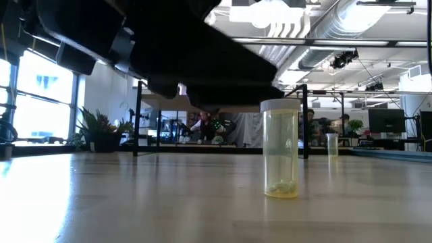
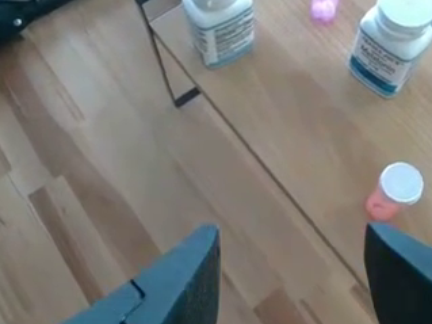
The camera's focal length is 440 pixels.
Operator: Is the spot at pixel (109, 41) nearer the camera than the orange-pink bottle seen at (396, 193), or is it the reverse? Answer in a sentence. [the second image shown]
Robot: The orange-pink bottle seen at (396, 193) sits closer.
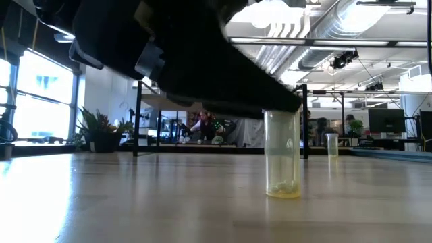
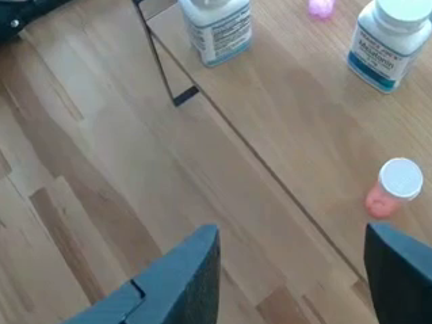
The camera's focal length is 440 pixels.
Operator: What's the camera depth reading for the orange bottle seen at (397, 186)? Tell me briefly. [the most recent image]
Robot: Close to 26.4 cm.
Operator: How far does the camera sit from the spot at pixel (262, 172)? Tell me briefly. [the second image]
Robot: Roughly 49.9 cm.
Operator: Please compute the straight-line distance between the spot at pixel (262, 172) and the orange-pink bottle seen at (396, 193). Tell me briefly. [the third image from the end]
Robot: Somewhere around 24.2 cm.
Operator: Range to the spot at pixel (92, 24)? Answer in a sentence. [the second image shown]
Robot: The spot at pixel (92, 24) sits about 60.2 cm away.
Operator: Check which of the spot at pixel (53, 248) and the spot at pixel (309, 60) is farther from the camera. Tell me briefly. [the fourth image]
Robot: The spot at pixel (53, 248).
